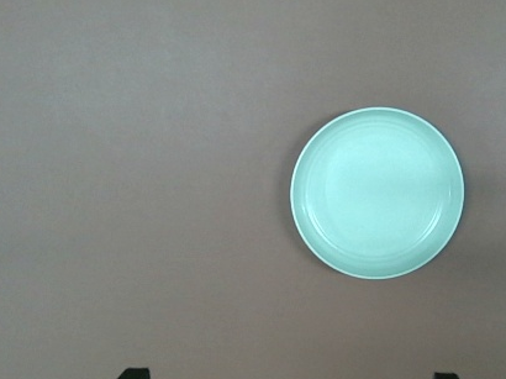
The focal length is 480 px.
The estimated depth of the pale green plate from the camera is 56.5 centimetres.
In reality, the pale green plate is 20.3 centimetres wide.
